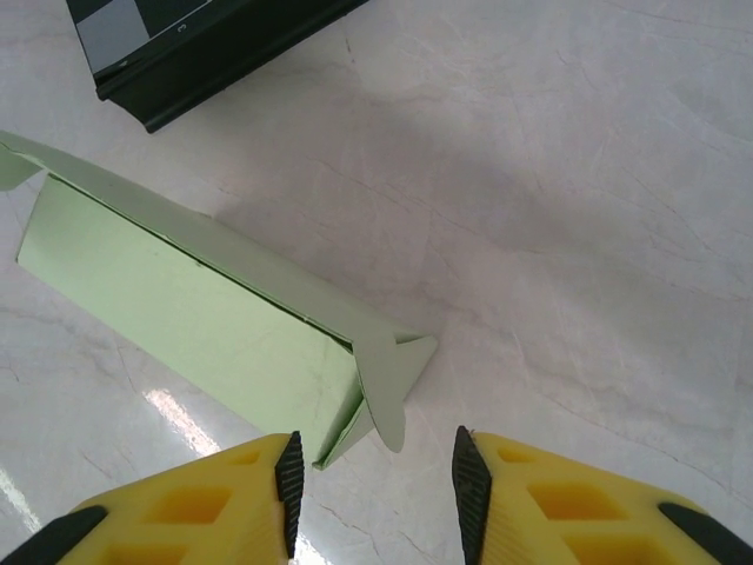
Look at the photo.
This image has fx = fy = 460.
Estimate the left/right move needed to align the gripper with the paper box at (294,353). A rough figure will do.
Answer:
left: 1in
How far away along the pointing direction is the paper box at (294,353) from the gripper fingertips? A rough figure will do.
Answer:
approx. 2in
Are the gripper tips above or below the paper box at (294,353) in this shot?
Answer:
below
